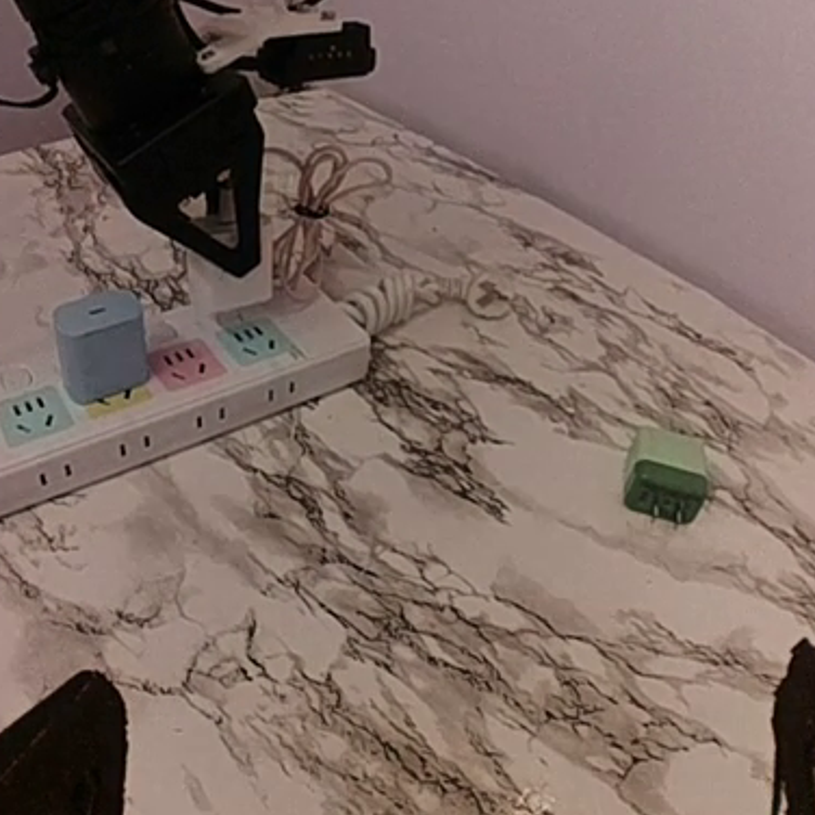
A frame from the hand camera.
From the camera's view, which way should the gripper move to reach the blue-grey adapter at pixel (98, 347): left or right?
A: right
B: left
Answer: B: left
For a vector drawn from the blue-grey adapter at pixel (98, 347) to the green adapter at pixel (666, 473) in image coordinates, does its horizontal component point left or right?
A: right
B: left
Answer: A: right
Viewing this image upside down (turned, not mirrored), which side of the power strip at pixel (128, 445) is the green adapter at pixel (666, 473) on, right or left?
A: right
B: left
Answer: B: left
